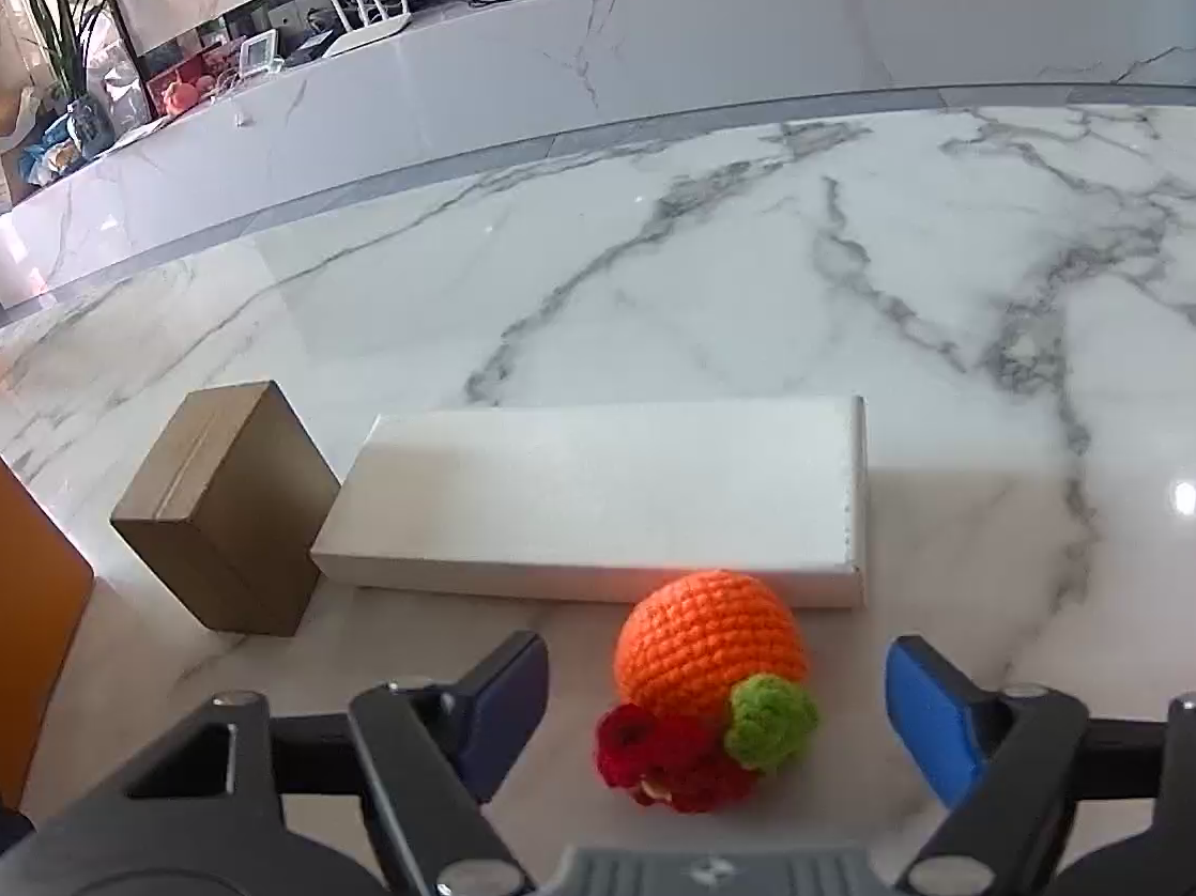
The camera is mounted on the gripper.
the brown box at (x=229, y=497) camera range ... 7.8 in
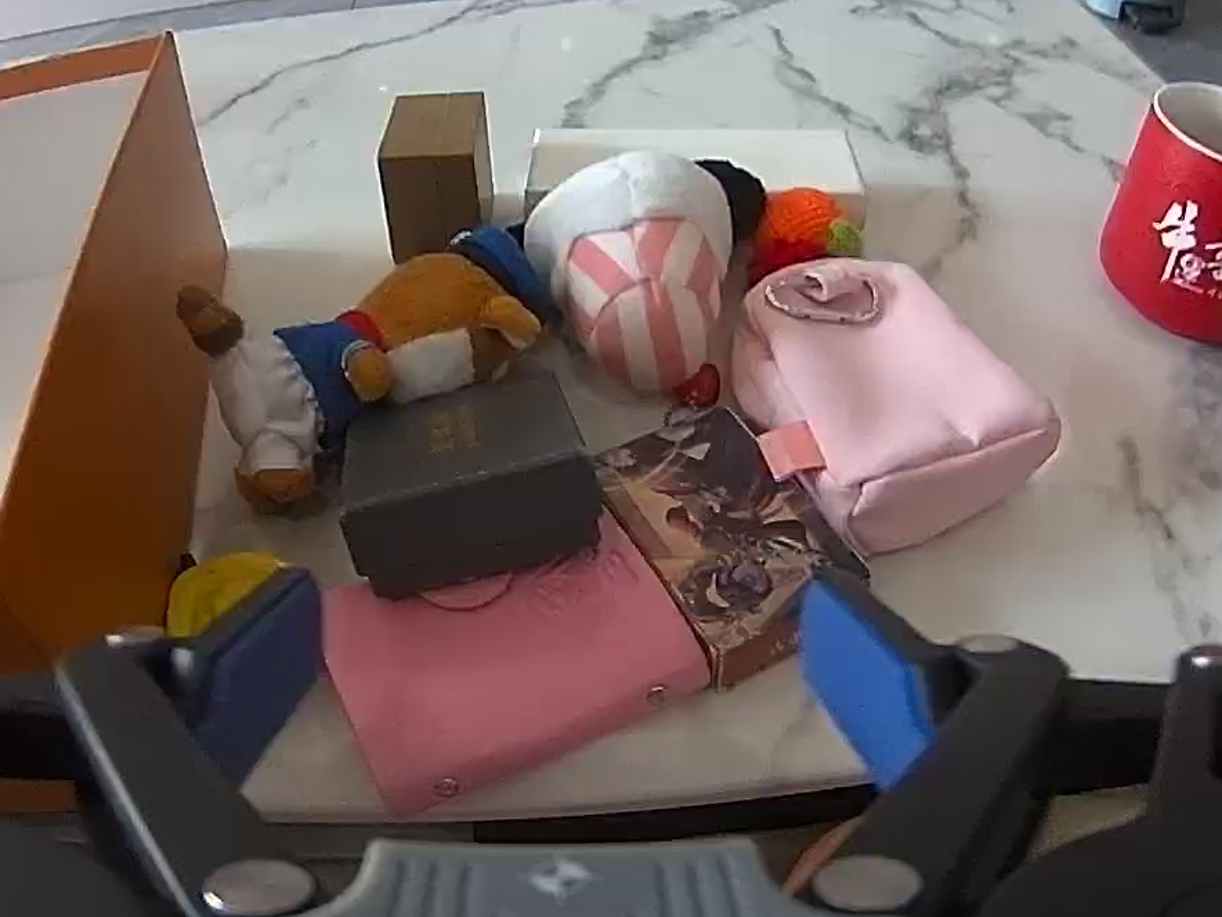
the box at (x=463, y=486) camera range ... 11.4 in
